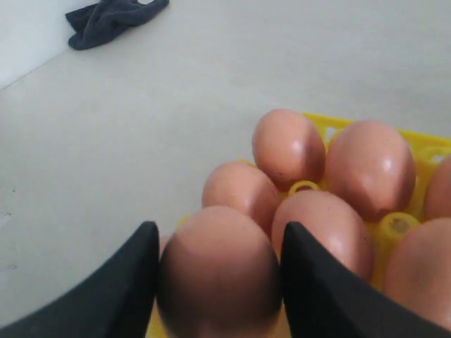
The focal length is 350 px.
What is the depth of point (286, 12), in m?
0.50
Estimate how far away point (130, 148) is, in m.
0.37
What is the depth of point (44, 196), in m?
0.35
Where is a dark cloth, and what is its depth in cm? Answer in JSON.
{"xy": [97, 24], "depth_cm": 61.6}
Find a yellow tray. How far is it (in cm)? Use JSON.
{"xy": [430, 149], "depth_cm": 18.4}
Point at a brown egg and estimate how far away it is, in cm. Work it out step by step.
Location: (289, 149)
Edges: (276, 109), (297, 180)
Apparent size = sqrt((297 - 276)**2 + (180 - 109)**2) = 74 px
True size ~ 4.3 cm
Distance from the camera = focal length * true size / apparent size = 350 * 4.3 / 74 = 20.3 cm
